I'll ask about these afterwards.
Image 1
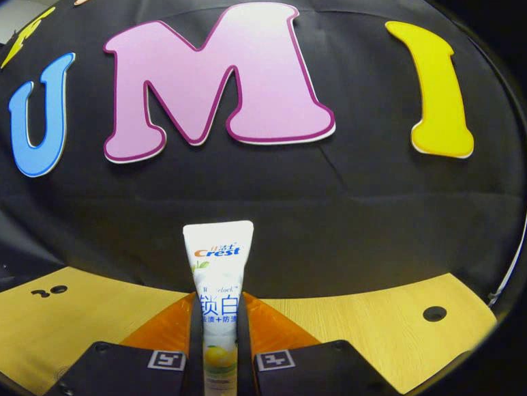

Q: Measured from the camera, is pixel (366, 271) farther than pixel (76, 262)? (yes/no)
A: no
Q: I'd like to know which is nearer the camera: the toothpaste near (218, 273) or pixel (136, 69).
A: I'd say the toothpaste near (218, 273).
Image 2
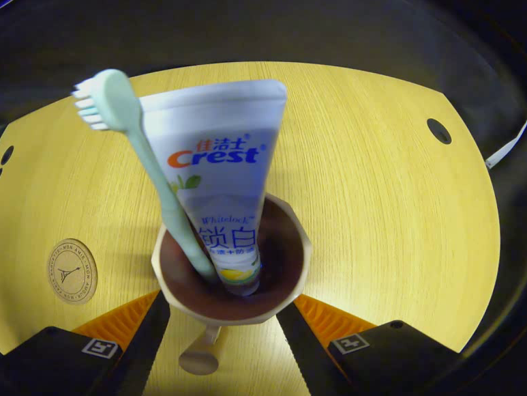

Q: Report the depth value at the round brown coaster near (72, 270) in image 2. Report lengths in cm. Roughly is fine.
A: That's 17 centimetres.
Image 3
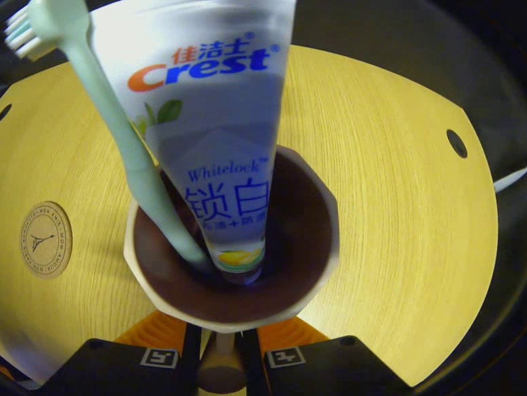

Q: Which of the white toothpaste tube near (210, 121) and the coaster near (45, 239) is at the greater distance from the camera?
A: That's the coaster.
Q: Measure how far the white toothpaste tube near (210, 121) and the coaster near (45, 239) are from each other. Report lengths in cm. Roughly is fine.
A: I get 24 centimetres.
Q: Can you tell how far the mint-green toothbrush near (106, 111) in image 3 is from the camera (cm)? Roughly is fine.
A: Close to 4 centimetres.
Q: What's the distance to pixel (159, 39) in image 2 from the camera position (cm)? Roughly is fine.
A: About 20 centimetres from the camera.
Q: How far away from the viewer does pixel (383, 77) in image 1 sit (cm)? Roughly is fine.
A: Its depth is about 26 centimetres.
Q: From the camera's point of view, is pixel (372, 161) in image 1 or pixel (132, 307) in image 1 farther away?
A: pixel (132, 307) in image 1
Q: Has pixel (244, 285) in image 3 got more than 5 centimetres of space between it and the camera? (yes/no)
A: yes
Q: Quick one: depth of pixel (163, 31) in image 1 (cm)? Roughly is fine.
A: Maybe 24 centimetres.
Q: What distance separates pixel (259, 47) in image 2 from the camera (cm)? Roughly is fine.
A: That's 26 centimetres.
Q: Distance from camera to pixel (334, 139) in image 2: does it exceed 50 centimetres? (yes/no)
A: no
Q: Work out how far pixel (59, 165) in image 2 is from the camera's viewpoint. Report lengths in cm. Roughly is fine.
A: It's 22 centimetres away.
